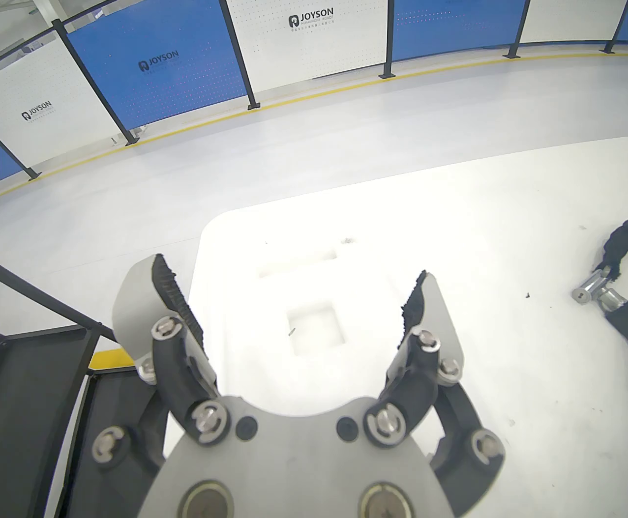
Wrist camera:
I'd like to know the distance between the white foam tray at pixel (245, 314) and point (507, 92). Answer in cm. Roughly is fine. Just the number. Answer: 275
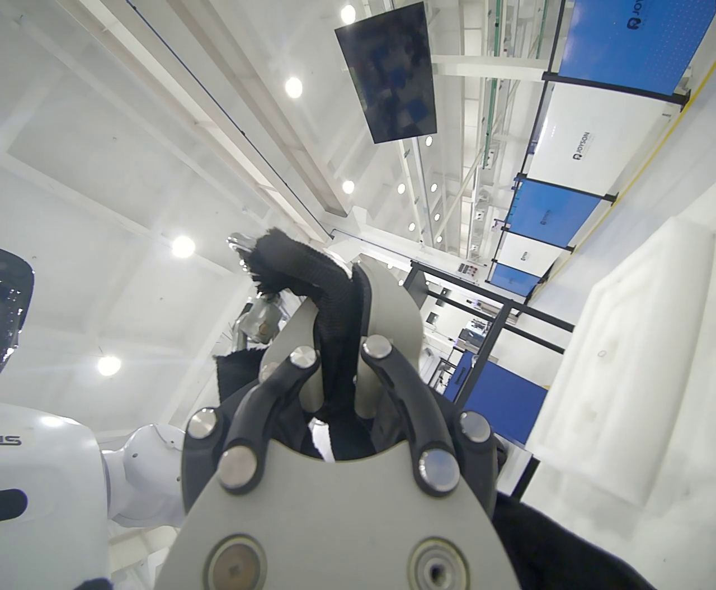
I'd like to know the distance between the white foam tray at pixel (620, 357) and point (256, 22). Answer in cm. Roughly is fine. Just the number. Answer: 387
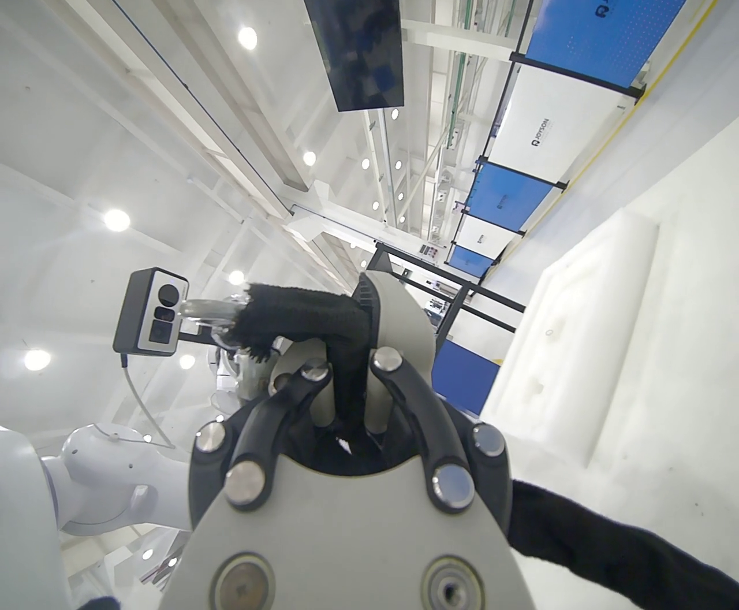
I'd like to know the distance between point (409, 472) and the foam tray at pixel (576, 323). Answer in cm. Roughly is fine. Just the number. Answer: 35
